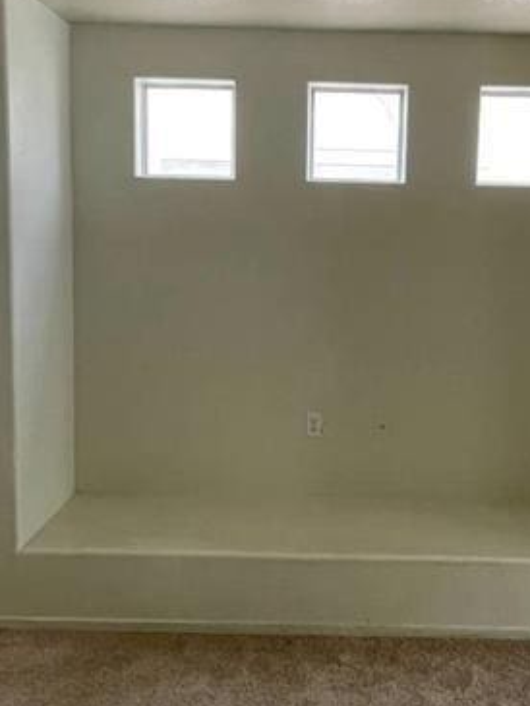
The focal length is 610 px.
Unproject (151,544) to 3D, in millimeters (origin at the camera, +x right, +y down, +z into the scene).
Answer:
(-435, 745, 2522)

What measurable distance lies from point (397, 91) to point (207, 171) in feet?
3.11

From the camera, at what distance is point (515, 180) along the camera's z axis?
2687mm

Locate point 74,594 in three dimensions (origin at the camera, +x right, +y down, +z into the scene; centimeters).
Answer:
(-71, 91, 249)

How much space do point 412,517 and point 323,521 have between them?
0.40 m

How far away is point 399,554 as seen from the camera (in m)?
2.39

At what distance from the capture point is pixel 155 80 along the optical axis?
108 inches

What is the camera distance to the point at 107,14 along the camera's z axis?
2.53m

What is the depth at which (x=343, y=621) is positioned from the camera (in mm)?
2412

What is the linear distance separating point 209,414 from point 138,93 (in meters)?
1.52

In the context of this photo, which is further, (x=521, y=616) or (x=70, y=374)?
(x=70, y=374)

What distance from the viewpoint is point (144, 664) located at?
2.31 metres

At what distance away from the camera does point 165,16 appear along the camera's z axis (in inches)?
99.1

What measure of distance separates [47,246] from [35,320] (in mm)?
319

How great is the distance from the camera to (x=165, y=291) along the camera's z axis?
287cm

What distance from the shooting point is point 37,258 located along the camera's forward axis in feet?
8.35

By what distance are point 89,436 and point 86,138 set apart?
54.5 inches

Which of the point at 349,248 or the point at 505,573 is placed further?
the point at 349,248

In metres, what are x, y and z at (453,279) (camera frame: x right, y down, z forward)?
(0.88, -0.34, 2.74)

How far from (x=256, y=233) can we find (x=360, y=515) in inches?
53.4
